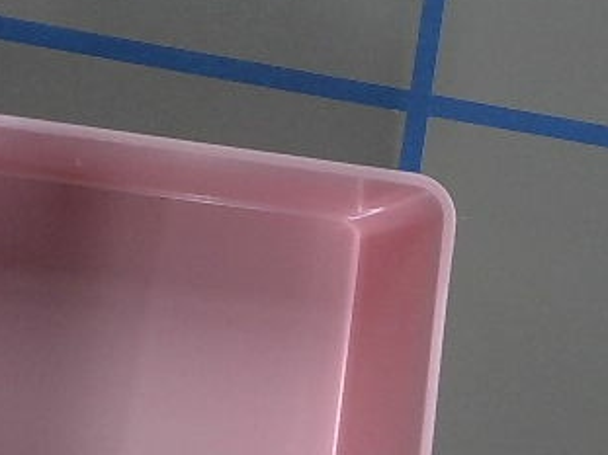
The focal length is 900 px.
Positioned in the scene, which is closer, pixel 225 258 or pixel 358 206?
pixel 358 206

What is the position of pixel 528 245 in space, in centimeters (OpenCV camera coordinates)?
(10.5, 0.8, 42.3)

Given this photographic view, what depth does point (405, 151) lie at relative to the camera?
41.6 centimetres

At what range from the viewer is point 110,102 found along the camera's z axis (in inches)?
15.66

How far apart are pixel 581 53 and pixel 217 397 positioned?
0.234 m

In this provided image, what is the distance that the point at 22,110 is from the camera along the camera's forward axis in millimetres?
391

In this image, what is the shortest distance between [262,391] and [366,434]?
0.181 ft

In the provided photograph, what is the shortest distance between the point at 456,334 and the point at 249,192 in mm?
120

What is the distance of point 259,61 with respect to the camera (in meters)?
0.407

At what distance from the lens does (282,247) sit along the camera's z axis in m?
0.404

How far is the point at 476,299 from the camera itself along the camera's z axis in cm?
41.8

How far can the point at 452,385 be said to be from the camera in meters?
0.415

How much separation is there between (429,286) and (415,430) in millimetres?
49

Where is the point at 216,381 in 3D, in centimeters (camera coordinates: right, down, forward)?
(-3.8, 6.7, 39.7)

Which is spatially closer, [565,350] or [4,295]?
[4,295]

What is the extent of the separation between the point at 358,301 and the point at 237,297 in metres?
0.054

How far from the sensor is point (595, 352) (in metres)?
0.425

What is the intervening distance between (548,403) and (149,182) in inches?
8.16

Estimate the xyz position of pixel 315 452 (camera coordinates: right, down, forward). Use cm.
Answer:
(0.5, 9.8, 40.3)

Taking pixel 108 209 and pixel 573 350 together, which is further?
pixel 573 350

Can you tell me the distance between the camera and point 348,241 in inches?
16.09
